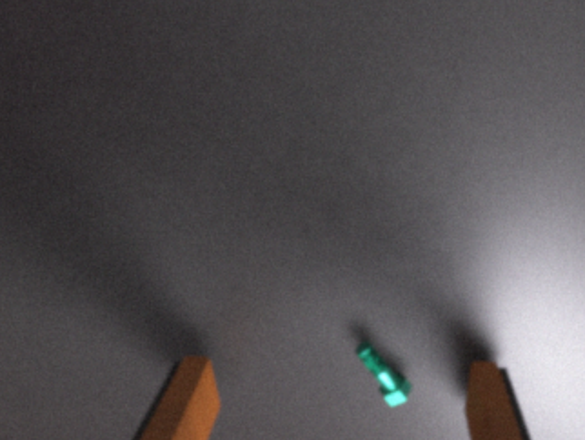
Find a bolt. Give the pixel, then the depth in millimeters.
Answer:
(387,377), 136 millimeters

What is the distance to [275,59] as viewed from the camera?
0.369ft

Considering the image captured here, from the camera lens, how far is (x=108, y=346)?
163 millimetres

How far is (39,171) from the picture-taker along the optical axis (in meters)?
0.139

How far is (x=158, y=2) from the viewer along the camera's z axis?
0.114m

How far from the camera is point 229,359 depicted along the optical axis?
0.509 ft

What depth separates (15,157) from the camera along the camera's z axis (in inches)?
5.46

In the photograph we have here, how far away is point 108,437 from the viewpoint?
0.185 m
